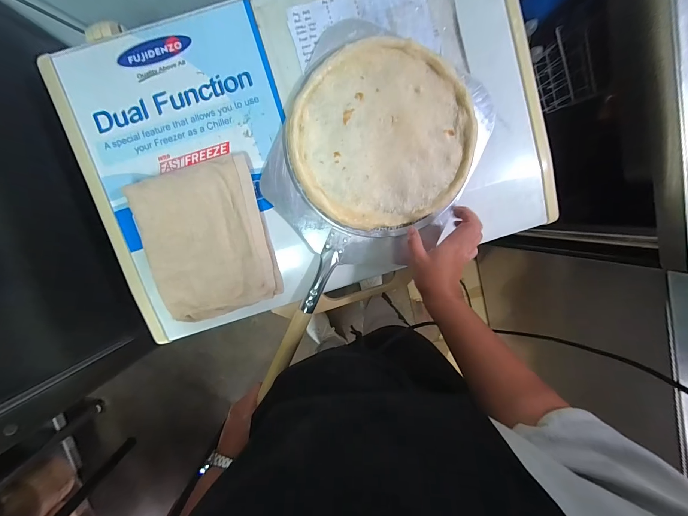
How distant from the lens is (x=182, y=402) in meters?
1.214

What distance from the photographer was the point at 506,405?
1.017 feet

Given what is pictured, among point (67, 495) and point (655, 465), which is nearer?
point (655, 465)

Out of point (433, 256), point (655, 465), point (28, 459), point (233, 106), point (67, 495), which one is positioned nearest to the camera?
point (655, 465)

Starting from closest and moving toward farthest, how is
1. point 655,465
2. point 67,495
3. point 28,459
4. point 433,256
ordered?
1. point 655,465
2. point 433,256
3. point 28,459
4. point 67,495

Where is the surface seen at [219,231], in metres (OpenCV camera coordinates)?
(-0.193, -0.041, 0.453)

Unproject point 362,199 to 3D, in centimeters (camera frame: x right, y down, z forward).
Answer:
(2.9, -9.2, 45.9)

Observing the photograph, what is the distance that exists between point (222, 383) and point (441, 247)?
4.027ft

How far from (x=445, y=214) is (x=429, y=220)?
0.091 ft

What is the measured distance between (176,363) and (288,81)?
1154 millimetres

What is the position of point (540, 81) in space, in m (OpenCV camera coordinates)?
(0.638, -0.573, 0.941)

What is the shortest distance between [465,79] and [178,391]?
4.621ft

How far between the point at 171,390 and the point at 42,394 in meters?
0.925

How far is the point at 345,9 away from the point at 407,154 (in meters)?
0.232

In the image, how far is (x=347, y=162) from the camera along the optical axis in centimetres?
45.1

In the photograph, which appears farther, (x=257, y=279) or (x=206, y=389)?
(x=206, y=389)

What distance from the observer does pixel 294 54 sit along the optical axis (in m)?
0.440

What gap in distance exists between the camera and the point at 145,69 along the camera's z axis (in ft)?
1.438

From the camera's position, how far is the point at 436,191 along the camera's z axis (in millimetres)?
468

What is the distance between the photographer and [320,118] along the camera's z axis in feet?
1.448

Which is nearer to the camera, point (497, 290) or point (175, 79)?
point (175, 79)

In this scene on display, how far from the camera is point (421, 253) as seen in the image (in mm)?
410

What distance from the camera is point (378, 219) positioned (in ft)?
1.523
